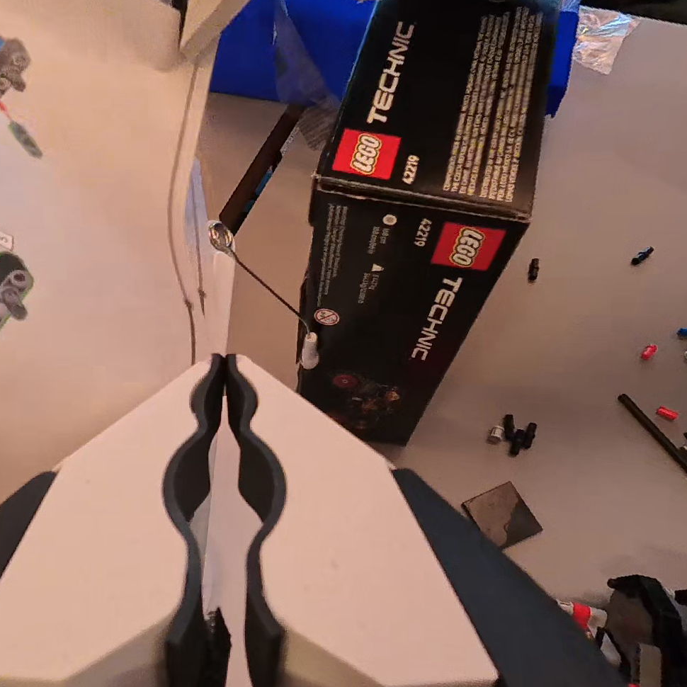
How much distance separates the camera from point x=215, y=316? 0.182 meters
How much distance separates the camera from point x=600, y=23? 0.590 meters
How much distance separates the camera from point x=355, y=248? 0.225 meters
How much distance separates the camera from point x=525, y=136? 0.225 meters
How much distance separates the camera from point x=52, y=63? 0.160 meters
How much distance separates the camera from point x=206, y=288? 0.178 meters
